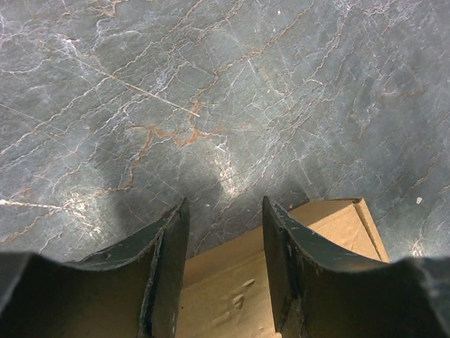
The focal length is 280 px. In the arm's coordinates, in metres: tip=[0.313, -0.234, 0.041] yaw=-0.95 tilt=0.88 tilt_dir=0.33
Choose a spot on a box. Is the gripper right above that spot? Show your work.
Box: pixel (226, 296)
Going straight down, the gripper lands at: (209, 197)
Gap right in the picture ≈ -0.006 m (measured in the arm's xy plane; from this camera angle, the point appears right of the landing spot)
Gap up in the picture ≈ -0.041 m
Picture right, in the arm's axes = (cos(yaw), sin(yaw)) = (cos(-0.95), sin(-0.95)) = (0.582, -0.813)
Picture up, in the arm's axes = (-sin(yaw), cos(yaw)) = (0.813, 0.582)
Move = gap right · picture right + gap up · picture up = -0.006 · (0.582, -0.813) + (-0.041) · (0.813, 0.582) = (-0.037, -0.019) m
Target = tip + move = (0.313, -0.234) + (-0.037, -0.019) = (0.276, -0.253) m
Distance to move = √((-0.037)² + (-0.019)²) = 0.042 m
Lined up (within 0.02 m)? 0.042 ≥ 0.02, so no
